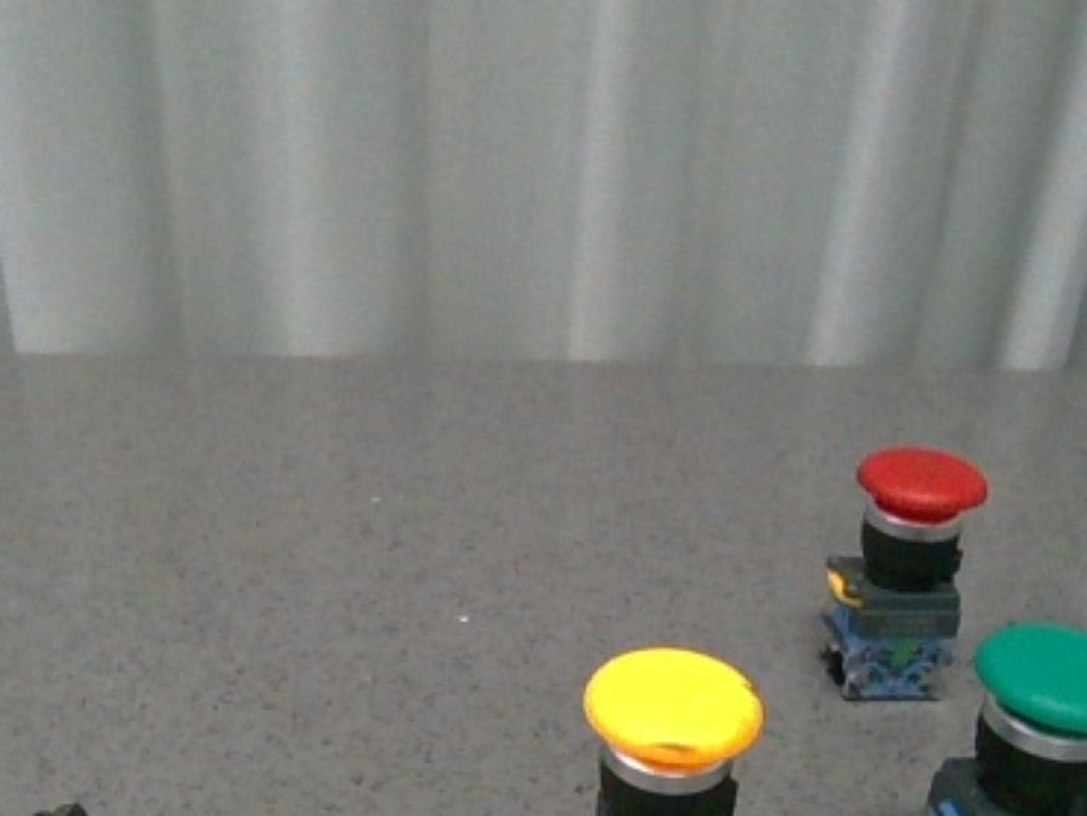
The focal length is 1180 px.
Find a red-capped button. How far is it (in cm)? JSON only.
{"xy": [914, 481], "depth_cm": 35.6}
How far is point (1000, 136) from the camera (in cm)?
62.9
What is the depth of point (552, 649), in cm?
41.3
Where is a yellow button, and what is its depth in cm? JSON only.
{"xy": [673, 708], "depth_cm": 26.0}
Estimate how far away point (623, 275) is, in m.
0.654
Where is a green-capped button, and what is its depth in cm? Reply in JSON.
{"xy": [1059, 679], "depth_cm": 27.0}
